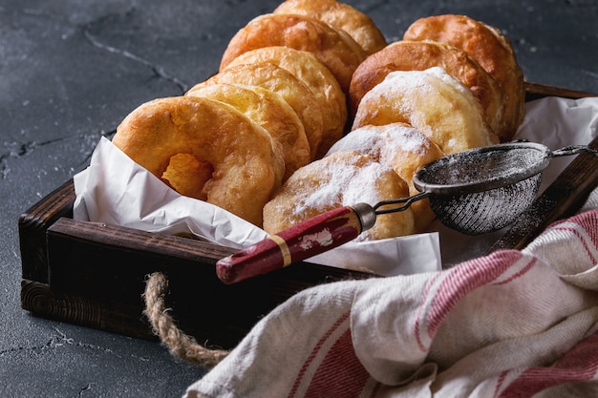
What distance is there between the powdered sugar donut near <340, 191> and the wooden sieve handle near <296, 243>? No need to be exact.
approx. 83 mm
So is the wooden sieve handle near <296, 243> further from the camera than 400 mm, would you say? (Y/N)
Y
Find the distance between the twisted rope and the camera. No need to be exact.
approx. 740 mm
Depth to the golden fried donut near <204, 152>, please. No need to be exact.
approx. 838 mm
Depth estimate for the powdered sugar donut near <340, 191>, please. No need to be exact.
approx. 813 mm
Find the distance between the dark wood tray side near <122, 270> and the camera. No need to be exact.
approx. 793 mm
